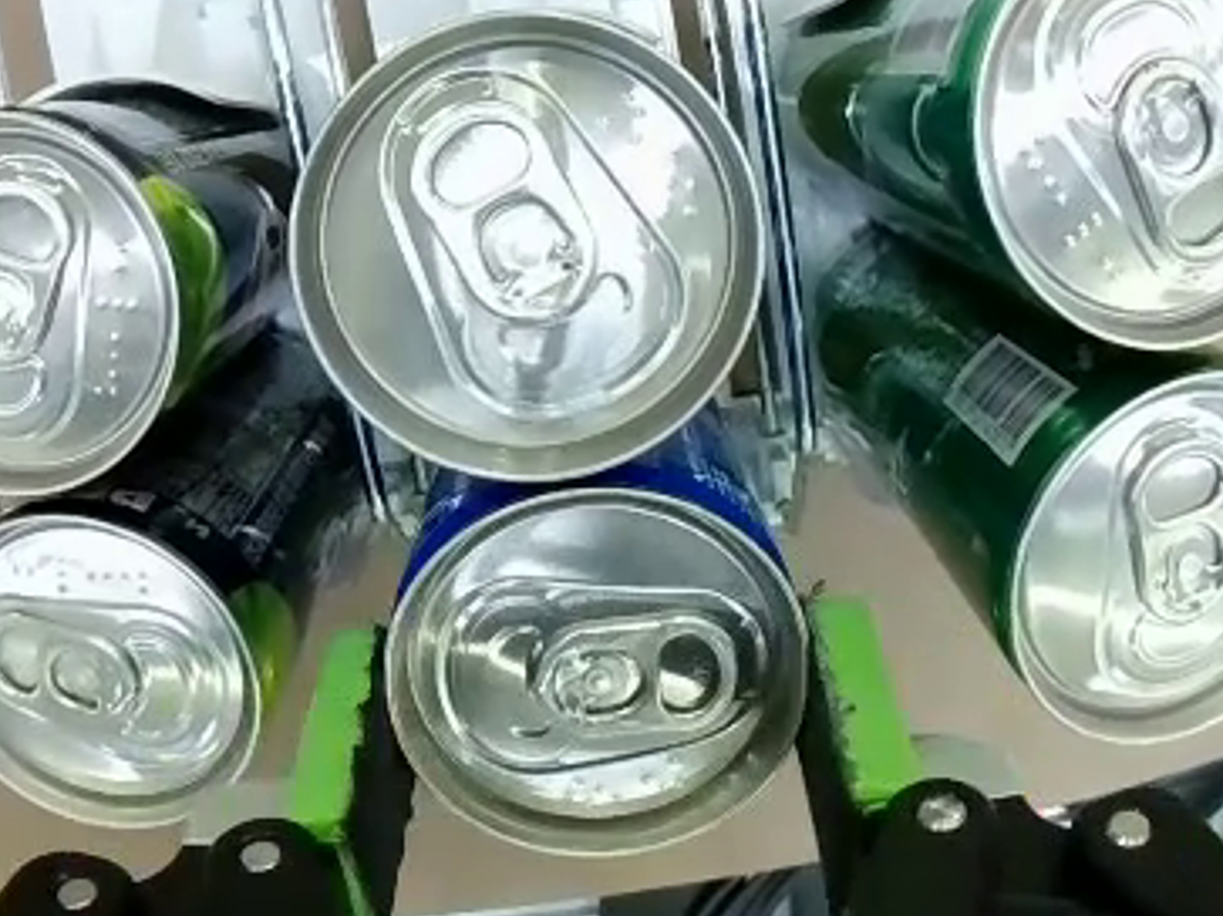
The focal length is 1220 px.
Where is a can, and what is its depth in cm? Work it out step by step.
Position in the image: (523, 234)
Edges: (291, 247), (763, 247)
Size in the image = 763 - 291 = 472 px
Real size ≈ 5.1 cm
Distance = focal length × real size / size in the image = 1220 × 5.1 / 472 = 13.2 cm
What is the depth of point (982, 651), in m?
0.293
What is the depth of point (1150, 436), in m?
0.130
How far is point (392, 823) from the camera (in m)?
0.127
